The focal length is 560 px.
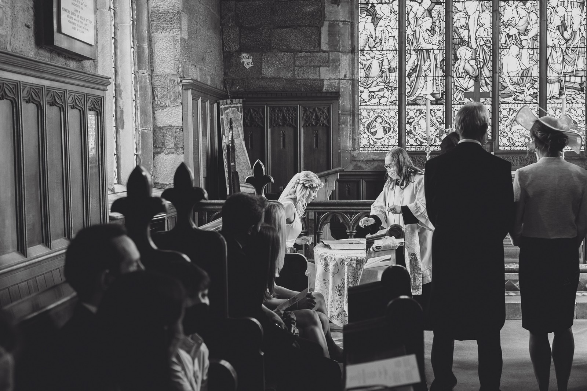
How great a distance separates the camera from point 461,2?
27.4 feet

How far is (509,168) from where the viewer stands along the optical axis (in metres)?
2.21

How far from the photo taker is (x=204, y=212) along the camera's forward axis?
207 inches

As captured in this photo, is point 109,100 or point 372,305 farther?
point 109,100

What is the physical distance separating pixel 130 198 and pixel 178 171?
0.23 metres

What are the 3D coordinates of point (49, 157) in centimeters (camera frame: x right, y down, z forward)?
(-126, -20, 289)

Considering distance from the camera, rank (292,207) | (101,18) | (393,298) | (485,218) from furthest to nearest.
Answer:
1. (101,18)
2. (292,207)
3. (485,218)
4. (393,298)

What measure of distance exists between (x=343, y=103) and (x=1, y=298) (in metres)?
6.43

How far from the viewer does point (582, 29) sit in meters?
8.29

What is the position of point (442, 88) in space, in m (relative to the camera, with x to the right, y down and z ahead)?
(2.25, -1.62, 8.44)

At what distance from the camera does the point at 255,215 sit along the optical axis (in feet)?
5.27

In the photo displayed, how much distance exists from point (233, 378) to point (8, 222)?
5.73 feet

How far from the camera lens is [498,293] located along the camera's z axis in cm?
223

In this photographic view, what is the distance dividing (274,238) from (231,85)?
247 inches

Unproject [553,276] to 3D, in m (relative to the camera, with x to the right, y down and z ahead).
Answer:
(1.06, 0.33, 2.27)

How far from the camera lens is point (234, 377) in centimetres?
124

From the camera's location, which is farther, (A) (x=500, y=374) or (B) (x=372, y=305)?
(A) (x=500, y=374)

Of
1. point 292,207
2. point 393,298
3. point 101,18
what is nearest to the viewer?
point 393,298

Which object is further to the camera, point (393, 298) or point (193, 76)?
point (193, 76)

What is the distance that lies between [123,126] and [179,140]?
2.31ft

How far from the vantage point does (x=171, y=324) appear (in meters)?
0.75

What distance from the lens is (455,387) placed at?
2.78 meters

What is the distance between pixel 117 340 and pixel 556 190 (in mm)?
2029
